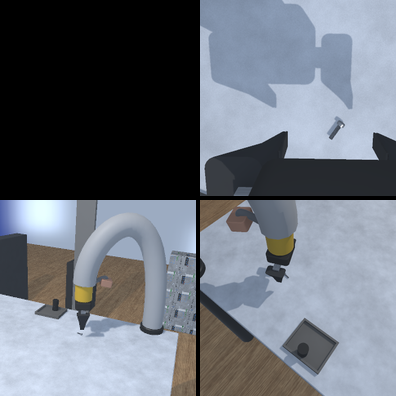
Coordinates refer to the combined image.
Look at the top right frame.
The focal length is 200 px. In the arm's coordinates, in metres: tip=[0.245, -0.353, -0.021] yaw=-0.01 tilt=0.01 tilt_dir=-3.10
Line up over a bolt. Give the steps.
Bolt: at (337, 129)
Spot straight below the gripper: (328, 122)
Offset right in the picture ≈ 0.008 m
Offset up in the picture ≈ -0.004 m
Picture right, in the arm's axes = (cos(yaw), sin(yaw)) = (cos(-0.01), sin(-0.01)) = (1.000, -0.010)
Picture up, in the arm's axes = (-sin(yaw), cos(yaw)) = (0.010, 1.000)
Move = offset right * picture right + offset up * picture up = 0.008 * (1.000, -0.010) + (-0.004) * (0.010, 1.000) = (0.008, -0.004) m
Goal = tip + move = (0.245, -0.353) + (0.008, -0.004) = (0.253, -0.357) m
Length of the move = sqrt(0.008^2 + (-0.004)^2) = 0.009 m
Lined up before moving (within 0.02 m)? 0.009 < 0.02, so yes
